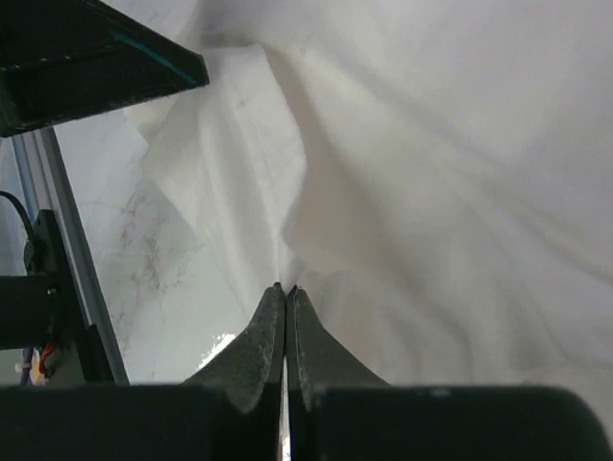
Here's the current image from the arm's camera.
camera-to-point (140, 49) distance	20 cm
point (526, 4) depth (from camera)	16 cm
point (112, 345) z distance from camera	35 cm
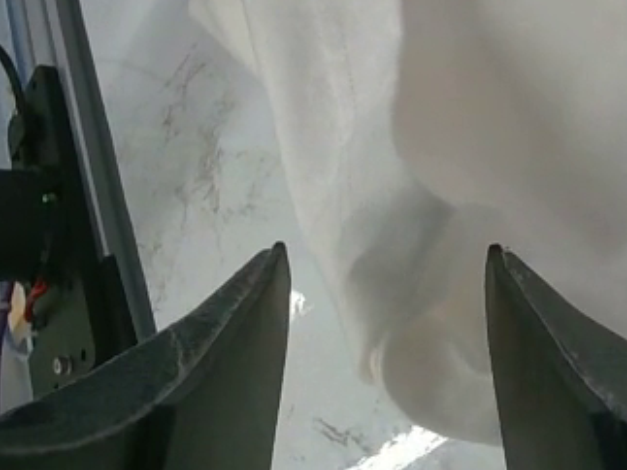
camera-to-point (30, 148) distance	48 cm
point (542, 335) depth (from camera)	10 cm
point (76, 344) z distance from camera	41 cm
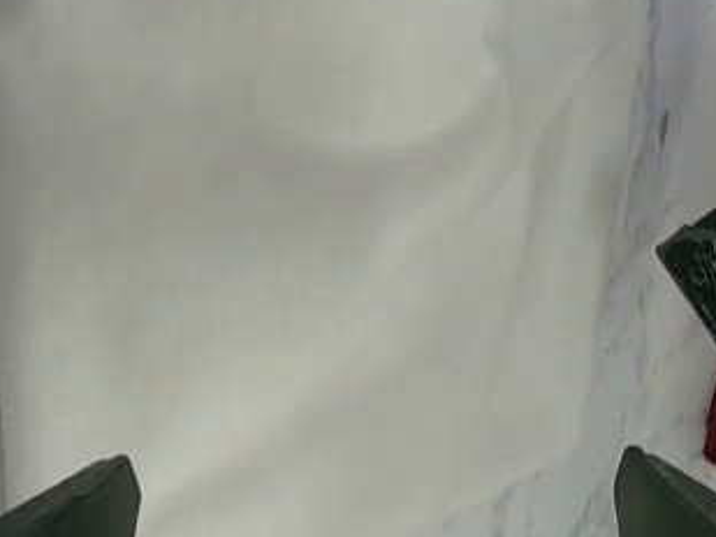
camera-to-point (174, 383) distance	22 cm
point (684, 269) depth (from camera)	27 cm
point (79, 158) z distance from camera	20 cm
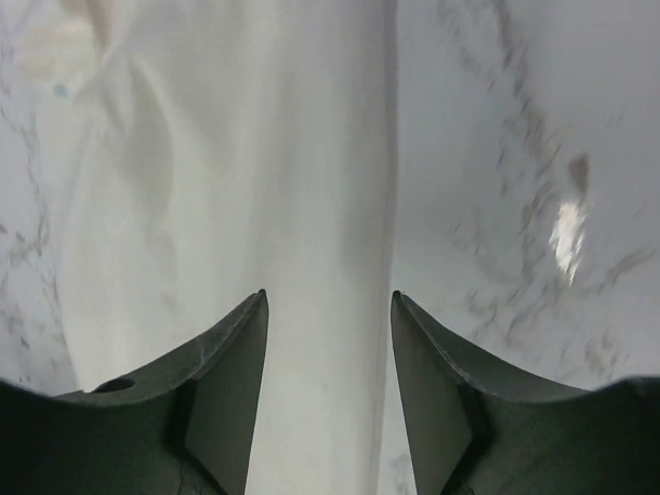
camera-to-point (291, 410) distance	24 cm
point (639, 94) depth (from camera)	14 cm
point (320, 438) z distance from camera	24 cm
